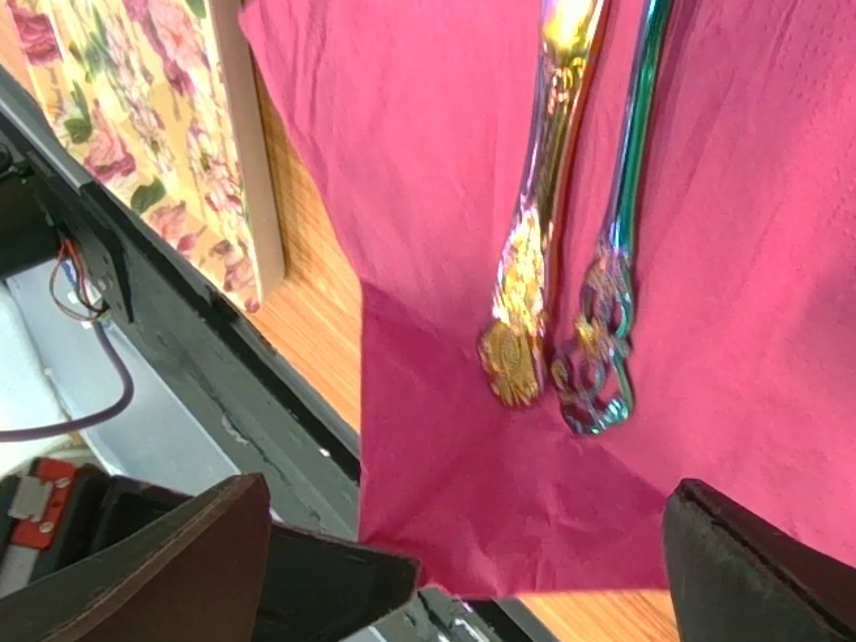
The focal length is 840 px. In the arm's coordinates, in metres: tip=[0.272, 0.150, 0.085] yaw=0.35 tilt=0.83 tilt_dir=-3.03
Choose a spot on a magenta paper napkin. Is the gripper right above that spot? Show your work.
Magenta paper napkin: at (816, 225)
Going straight down, the gripper lands at: (703, 325)
Error right in the image ≈ 0.019 m
Error up in the image ≈ 0.032 m
Image right, in the arm's axes = (cos(yaw), sin(yaw)) = (cos(0.35), sin(0.35)) = (0.939, 0.343)
Image up, in the arm's axes = (-sin(yaw), cos(yaw)) = (-0.343, 0.939)
Move = error right · image right + error up · image up = 0.019 · (0.939, 0.343) + 0.032 · (-0.343, 0.939) = (0.007, 0.037) m
Goal = tip + move = (0.272, 0.150) + (0.007, 0.037) = (0.279, 0.187) m
Length of the move = √(0.007² + 0.037²) = 0.038 m
Lined up (within 0.02 m)? 0.038 ≥ 0.02, so no
